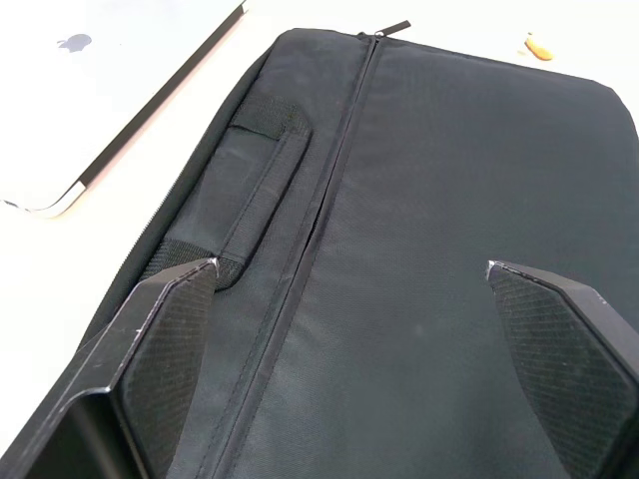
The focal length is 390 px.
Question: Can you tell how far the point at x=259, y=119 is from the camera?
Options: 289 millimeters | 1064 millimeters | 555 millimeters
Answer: 289 millimeters

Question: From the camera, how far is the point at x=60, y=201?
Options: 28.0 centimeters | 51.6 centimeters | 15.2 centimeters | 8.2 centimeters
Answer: 28.0 centimeters

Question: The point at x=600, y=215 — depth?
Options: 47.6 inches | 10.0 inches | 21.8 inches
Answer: 10.0 inches

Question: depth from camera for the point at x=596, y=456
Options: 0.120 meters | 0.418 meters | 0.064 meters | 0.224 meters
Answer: 0.064 meters

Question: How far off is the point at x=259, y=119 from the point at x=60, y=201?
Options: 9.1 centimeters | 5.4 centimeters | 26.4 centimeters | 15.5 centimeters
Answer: 15.5 centimeters

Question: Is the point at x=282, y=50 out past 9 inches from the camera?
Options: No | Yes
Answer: Yes

